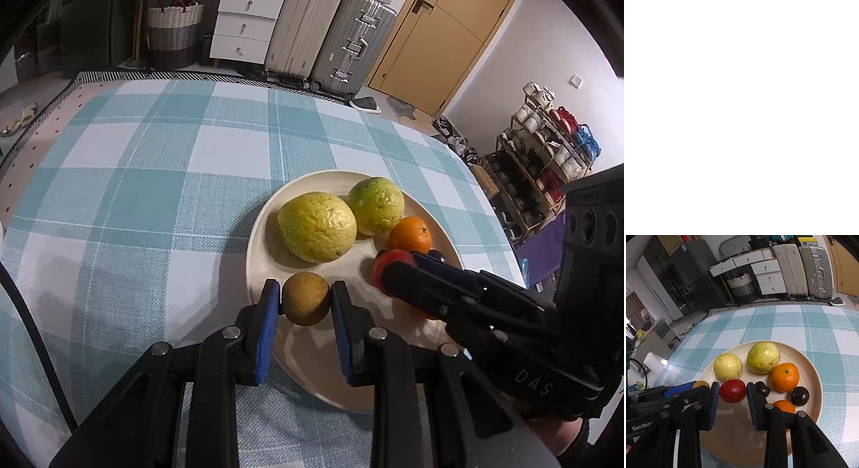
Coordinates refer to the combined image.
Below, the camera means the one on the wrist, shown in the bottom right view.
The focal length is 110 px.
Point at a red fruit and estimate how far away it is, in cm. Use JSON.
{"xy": [732, 391], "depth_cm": 11.4}
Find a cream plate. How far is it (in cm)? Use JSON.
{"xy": [815, 371], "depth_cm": 11.4}
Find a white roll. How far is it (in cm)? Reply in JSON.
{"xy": [653, 363], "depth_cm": 44.5}
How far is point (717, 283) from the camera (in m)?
1.532
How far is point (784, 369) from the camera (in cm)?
12.9
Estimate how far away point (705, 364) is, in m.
0.259
